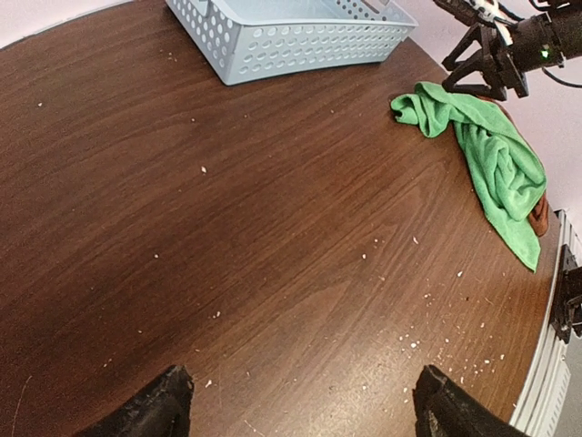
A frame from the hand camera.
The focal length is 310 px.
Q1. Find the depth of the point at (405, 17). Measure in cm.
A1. I'd say 34.4 cm.

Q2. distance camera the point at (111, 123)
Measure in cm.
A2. That's 21.8 cm.

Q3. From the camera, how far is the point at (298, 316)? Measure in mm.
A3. It's 217 mm away.

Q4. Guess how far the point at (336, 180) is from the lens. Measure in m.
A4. Somewhere near 0.278 m.

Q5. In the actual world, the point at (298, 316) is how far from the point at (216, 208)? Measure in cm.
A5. I get 10.1 cm.

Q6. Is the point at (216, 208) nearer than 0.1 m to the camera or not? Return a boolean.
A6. false

